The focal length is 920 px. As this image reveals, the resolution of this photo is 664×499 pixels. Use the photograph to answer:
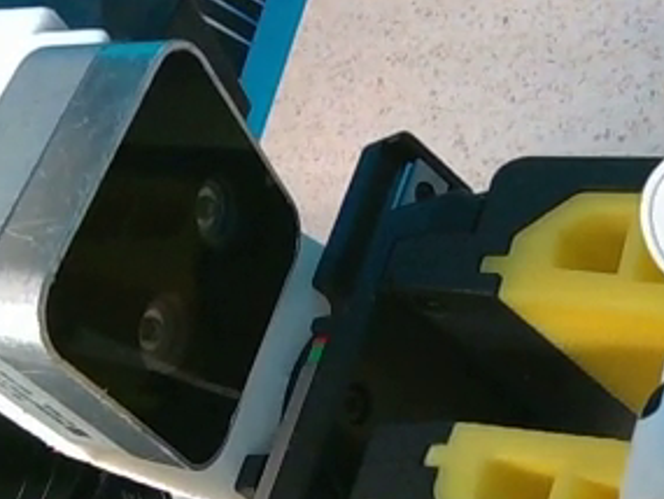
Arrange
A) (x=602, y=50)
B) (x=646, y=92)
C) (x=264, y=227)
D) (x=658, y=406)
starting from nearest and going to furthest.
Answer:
1. (x=658, y=406)
2. (x=264, y=227)
3. (x=646, y=92)
4. (x=602, y=50)

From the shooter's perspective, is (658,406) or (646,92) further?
(646,92)

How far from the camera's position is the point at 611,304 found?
0.126m

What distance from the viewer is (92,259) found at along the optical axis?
0.319 ft

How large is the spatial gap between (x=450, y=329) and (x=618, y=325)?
0.098ft

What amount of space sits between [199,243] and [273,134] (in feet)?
2.013

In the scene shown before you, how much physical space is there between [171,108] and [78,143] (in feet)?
0.040

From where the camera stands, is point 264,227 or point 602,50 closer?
point 264,227

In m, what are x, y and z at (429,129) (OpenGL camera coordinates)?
(0.060, 0.073, -0.585)

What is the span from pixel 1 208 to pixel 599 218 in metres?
0.083

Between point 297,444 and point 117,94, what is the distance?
0.203 feet

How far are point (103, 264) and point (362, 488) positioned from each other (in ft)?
0.173

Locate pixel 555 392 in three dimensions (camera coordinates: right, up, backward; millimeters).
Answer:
(38, -25, -155)

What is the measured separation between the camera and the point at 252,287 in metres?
0.127

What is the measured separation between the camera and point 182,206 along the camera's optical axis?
112 millimetres

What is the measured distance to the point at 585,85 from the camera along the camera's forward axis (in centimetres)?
50.3

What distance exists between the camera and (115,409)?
0.103m

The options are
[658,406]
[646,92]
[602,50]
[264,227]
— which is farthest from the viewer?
[602,50]

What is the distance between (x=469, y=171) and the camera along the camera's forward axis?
21.40 inches

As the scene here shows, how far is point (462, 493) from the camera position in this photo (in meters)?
0.117

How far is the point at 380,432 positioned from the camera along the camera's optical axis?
131 millimetres

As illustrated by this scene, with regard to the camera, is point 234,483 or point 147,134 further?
point 234,483

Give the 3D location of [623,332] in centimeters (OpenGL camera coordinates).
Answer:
(4.1, -1.2, -12.9)
